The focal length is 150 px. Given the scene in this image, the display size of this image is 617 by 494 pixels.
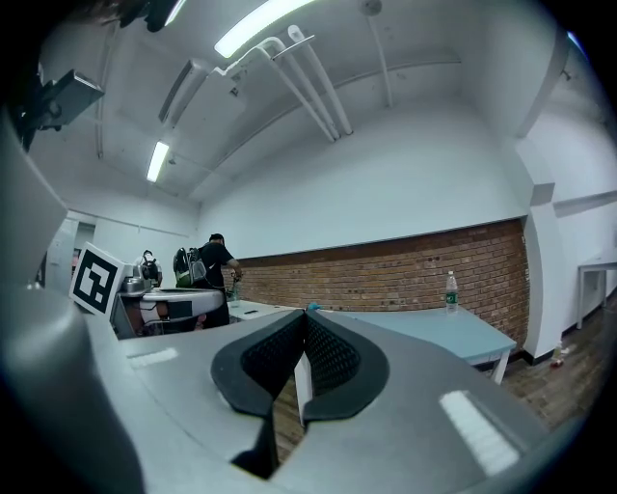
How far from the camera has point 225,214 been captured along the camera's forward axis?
2532mm

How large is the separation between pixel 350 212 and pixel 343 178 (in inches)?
15.27

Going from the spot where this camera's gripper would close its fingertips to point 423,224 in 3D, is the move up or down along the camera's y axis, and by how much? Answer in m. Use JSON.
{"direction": "up", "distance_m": 0.203}

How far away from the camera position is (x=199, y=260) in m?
1.25

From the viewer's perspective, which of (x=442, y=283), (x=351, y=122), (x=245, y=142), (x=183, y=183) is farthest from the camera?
(x=183, y=183)

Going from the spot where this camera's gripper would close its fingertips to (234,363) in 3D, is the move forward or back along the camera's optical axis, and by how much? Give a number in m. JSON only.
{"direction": "back", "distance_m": 0.064}

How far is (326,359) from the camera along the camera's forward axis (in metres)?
0.07

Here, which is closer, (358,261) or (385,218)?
(385,218)

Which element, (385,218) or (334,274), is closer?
(385,218)

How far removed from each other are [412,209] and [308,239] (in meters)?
1.02

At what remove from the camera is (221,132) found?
166.1 cm

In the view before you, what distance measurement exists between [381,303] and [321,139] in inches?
78.82

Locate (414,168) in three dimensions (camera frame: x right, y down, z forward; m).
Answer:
(0.957, -0.678, 1.064)

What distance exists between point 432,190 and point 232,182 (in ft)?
10.25

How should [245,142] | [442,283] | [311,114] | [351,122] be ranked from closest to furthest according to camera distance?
1. [442,283]
2. [311,114]
3. [351,122]
4. [245,142]

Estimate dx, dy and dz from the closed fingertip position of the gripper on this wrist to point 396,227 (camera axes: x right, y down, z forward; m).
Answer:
(0.741, -0.184, 0.993)

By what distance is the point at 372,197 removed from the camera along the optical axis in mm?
1238

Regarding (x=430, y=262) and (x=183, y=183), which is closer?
(x=430, y=262)

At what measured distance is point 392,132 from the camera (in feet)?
3.91

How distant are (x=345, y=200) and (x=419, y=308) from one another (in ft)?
3.92

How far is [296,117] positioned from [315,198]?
114.6 cm

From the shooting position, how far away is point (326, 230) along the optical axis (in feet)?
4.69

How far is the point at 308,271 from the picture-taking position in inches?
62.88

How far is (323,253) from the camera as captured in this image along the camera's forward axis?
60.67 inches

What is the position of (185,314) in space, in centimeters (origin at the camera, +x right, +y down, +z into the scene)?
(-15.3, 8.9, 13.8)

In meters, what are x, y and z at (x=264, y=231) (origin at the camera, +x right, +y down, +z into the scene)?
(-0.584, -0.158, 1.876)

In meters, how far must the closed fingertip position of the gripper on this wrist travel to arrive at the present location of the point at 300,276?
1.57
